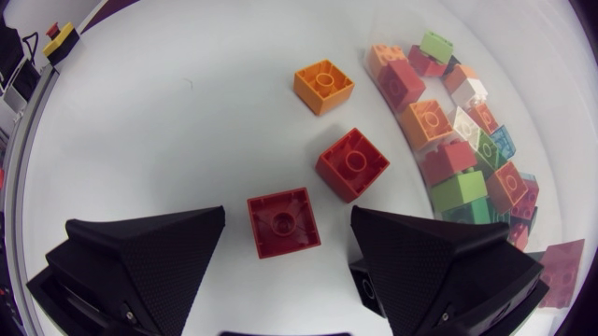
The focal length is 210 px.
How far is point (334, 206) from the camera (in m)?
0.13
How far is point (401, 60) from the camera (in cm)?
12.5
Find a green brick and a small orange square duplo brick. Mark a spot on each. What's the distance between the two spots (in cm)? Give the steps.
Green brick: pixel (462, 189), depth ≈ 9.6 cm
Small orange square duplo brick: pixel (322, 87), depth ≈ 14.2 cm
Difference in the image plane ≈ 10.5 cm
Depth difference = 14.2 - 9.6 = 4.6 cm
Total distance = √(difference in the image plane² + depth difference²) = √(10.5² + 4.6²) = 11.5 cm
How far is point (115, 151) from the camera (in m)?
0.14
